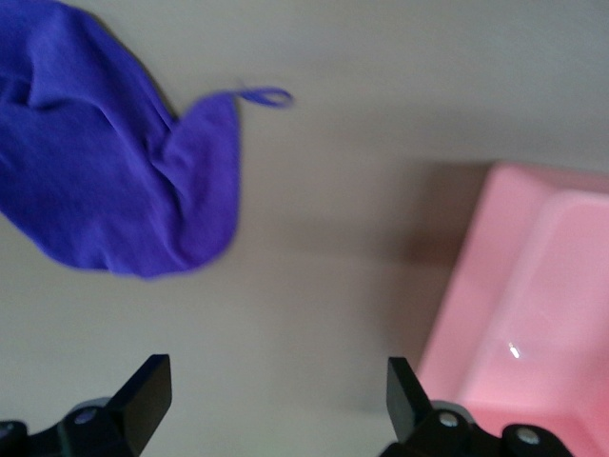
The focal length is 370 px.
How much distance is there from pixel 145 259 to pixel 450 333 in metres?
0.305

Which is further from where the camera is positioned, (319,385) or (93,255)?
(319,385)

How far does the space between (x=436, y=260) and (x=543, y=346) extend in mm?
176

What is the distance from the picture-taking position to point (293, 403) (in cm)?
46.0

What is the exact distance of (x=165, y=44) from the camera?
0.279 m

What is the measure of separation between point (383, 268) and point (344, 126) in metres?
0.146

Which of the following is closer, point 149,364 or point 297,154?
point 149,364

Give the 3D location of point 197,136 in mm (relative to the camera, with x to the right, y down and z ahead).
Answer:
(-90, -77, 303)

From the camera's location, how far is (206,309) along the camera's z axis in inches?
15.50

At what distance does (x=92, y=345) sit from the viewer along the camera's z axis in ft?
1.374

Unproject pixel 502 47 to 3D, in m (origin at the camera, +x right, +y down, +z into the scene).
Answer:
(0.149, -0.139, 0.276)

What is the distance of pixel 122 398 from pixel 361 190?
0.839 ft

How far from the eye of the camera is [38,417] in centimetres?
47.7

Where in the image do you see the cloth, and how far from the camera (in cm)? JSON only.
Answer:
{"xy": [105, 182], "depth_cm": 32.6}

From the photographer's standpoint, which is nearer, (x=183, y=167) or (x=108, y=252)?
(x=183, y=167)

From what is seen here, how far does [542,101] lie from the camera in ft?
0.964

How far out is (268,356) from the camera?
42.3 centimetres

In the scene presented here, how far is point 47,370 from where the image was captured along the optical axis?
1.435 feet
